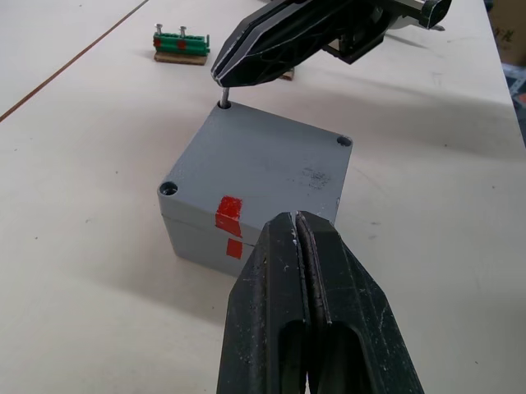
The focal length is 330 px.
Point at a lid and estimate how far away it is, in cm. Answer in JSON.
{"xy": [275, 167], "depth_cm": 15.1}
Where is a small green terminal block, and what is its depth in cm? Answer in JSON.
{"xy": [179, 45], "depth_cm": 27.7}
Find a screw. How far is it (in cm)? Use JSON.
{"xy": [223, 103], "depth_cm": 17.3}
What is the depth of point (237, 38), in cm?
15.6
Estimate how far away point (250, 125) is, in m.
0.165
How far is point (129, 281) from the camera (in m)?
0.162
